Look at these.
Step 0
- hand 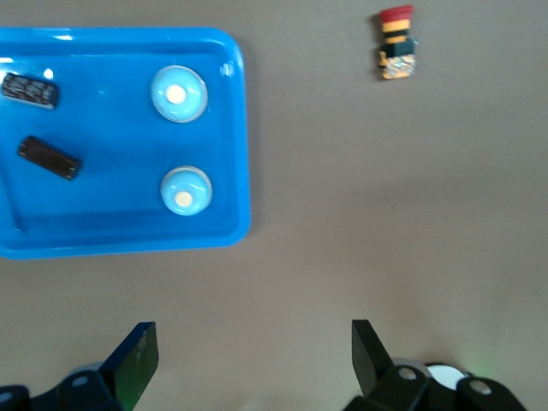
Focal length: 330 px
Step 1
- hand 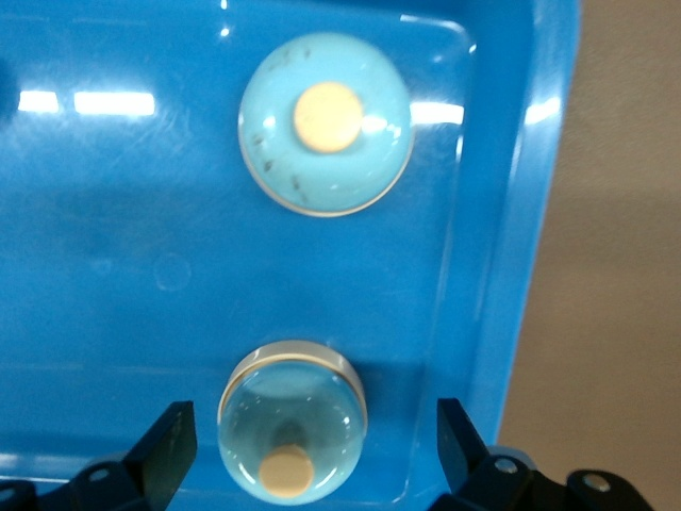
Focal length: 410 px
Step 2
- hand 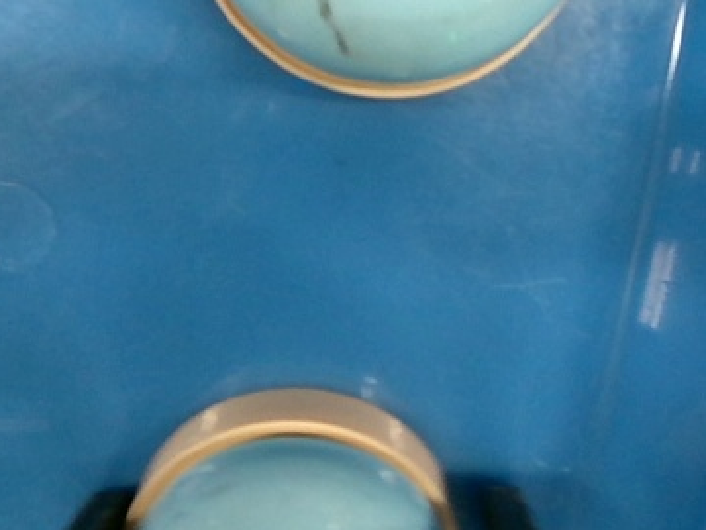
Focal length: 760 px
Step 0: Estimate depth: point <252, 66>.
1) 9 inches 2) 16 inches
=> 2
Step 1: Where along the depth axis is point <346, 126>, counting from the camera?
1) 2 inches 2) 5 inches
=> 2
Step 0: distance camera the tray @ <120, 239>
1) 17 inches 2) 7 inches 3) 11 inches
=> 1
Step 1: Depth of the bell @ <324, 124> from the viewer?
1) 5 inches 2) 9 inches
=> 1
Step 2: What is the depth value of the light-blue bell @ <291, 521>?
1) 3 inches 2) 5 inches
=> 2
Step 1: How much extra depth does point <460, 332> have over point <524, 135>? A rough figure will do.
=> 1 inch
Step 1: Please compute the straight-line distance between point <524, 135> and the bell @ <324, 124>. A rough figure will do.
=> 3 inches
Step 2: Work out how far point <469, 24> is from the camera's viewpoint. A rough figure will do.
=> 4 inches
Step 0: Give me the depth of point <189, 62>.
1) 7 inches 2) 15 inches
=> 2
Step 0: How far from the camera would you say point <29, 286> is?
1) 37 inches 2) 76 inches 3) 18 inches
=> 3
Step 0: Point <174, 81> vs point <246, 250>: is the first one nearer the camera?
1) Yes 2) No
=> 1
